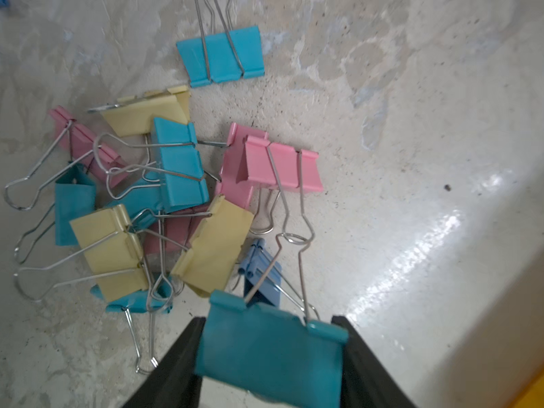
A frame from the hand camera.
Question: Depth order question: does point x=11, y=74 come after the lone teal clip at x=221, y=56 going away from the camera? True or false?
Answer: true

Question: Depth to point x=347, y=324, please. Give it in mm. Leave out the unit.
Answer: 87

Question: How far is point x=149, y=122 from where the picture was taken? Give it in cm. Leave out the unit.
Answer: 14

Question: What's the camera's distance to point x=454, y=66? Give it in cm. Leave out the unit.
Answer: 14

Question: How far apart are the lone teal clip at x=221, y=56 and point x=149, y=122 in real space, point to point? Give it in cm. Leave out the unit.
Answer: 6

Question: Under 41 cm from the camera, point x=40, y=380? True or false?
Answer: true

